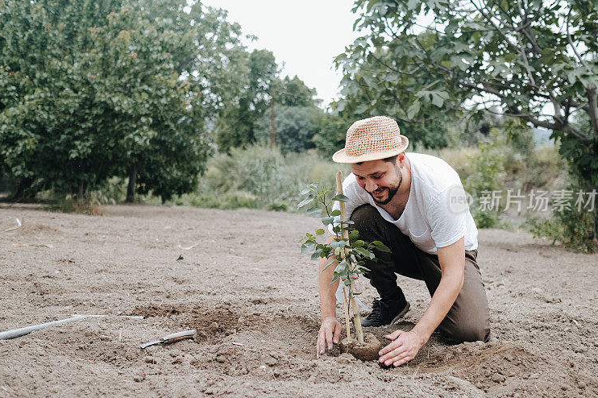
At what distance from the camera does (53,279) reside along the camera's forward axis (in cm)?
322

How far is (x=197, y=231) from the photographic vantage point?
21.2 ft

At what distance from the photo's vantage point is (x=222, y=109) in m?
16.2

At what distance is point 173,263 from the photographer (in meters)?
4.05

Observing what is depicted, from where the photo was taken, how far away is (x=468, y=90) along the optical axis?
548 centimetres

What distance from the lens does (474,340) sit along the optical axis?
2400 millimetres

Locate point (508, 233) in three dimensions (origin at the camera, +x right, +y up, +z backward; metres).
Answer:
(3.75, -0.61, -8.36)

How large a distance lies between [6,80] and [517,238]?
8749 mm

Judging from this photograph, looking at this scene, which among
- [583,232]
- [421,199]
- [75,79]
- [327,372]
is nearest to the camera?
[327,372]

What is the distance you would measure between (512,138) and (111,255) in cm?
518

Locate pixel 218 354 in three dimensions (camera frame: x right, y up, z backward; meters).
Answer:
(-0.36, -0.69, -2.08)

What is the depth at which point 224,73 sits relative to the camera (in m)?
15.9

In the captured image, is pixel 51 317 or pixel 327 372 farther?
pixel 51 317

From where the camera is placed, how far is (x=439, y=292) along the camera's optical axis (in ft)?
6.88

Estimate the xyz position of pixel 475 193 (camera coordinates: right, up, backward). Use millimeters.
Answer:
(3419, 101, -9110)

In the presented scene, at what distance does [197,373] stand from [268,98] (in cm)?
2903

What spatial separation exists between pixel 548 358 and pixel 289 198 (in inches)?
444

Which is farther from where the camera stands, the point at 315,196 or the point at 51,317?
the point at 51,317

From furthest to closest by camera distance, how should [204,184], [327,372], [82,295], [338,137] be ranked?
[338,137], [204,184], [82,295], [327,372]

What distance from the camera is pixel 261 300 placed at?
306 centimetres

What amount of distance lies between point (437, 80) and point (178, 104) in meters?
5.48

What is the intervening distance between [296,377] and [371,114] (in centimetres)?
418

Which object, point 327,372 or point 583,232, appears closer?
point 327,372
